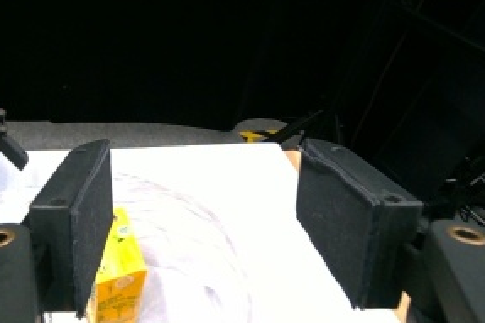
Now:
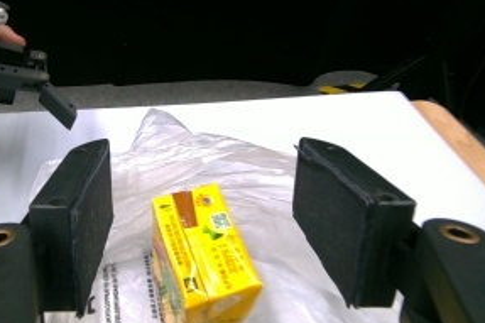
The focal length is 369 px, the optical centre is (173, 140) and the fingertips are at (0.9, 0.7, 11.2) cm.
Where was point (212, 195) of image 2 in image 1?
[119, 214]
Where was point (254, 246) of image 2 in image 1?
[153, 255]
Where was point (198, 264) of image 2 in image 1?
[107, 257]
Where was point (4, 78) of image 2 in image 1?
out of view
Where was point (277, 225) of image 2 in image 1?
[170, 239]
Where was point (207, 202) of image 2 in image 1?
[116, 218]
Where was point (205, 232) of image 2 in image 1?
[113, 237]
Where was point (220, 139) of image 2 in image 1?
[129, 176]
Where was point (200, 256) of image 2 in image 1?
[109, 252]
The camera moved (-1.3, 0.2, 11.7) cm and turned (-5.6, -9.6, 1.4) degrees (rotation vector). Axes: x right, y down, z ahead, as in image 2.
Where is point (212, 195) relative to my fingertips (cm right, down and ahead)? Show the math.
In image 1: (119, 214)
Lens distortion: small
Without the rotation = (119, 214) rotated by (5.6, 9.6, -1.4) degrees = (183, 177)
Parallax in x = 183 - 212 = -29 px
Pixels from centre = 183 - 173 = 10 px
Depth = (focal length × move right - pixels from centre × move ahead) / parallax = (369 × (-1.3) - 10 × 11.7) / (-29) = (-479.7 - 117) / (-29) = -596.7 / (-29) = 20.6 cm
Right of the camera = (x - centre x) × depth / focal length = (212 - 173) × 20.6 / 369 = 2.2 cm
Down from the camera = (y - centre y) × depth / focal length = (195 - 140) × 20.6 / 369 = 3.1 cm
Offset = (right, down, depth) - fingertips = (2.2, 3.1, 20.6) - (0.9, 0.7, 11.2) = (1.3, 2.4, 9.4) cm
Between the fingers? no
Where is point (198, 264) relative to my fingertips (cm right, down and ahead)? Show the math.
In image 1: (107, 257)
Lens distortion: small
Without the rotation = (107, 257) rotated by (5.6, 9.6, -1.4) degrees = (173, 218)
Parallax in y = 218 - 264 = -46 px
Pixels from centre = 218 - 140 = 78 px
Depth = (focal length × move down - pixels from centre × move ahead) / parallax = (369 × 0.2 - 78 × 11.7) / (-46) = (73.8 - 912.6) / (-46) = -838.8 / (-46) = 18.2 cm
Right of the camera = (x - centre x) × depth / focal length = (198 - 173) × 18.2 / 369 = 1.2 cm
Down from the camera = (y - centre y) × depth / focal length = (264 - 140) × 18.2 / 369 = 6.1 cm
Offset = (right, down, depth) - fingertips = (1.2, 6.1, 18.2) - (0.9, 0.7, 11.2) = (0.3, 5.4, 7.0) cm
Between the fingers? no
